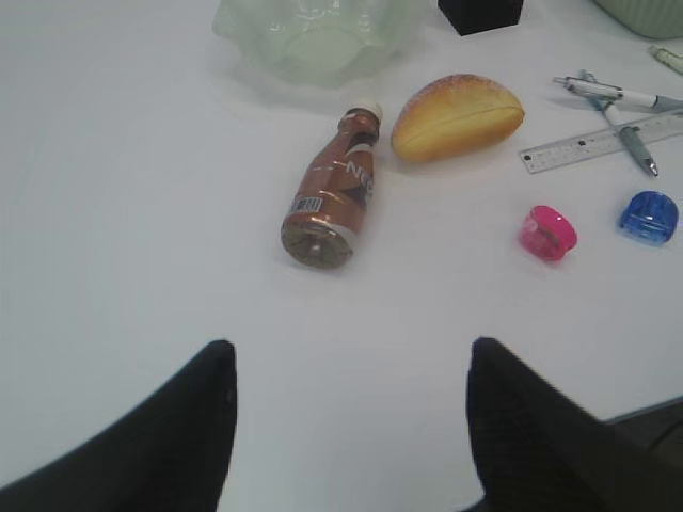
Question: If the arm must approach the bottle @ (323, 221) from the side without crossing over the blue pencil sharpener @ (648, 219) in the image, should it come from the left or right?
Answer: Left.

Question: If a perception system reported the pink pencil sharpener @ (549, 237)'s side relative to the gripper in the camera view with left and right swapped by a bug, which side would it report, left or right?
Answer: Left.

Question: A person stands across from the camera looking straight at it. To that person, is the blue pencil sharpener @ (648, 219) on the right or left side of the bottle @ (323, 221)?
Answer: Left.

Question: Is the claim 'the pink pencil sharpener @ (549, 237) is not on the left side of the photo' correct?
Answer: Yes.

